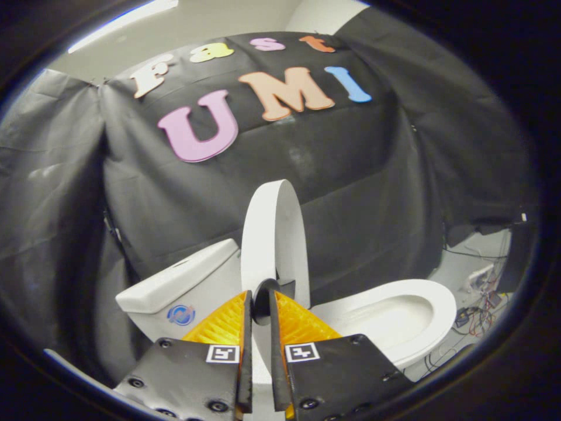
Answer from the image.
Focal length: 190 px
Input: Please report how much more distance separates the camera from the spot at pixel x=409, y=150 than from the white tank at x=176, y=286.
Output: Something like 21.7 inches.
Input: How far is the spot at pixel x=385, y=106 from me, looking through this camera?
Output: Estimated at 30.2 inches.
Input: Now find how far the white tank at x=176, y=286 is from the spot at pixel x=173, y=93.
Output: Approximately 34.2 inches.
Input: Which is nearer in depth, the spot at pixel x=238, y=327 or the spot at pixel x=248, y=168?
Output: It's the spot at pixel x=238, y=327.
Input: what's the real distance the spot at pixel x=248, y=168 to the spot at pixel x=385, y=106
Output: Somewhere around 33.4 inches.
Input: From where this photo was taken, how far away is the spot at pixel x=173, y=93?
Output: 23.2 inches from the camera.
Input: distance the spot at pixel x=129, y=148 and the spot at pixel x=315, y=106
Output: Best guess: 32.3 inches.
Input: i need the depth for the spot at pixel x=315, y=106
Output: The spot at pixel x=315, y=106 sits about 27.1 inches away.
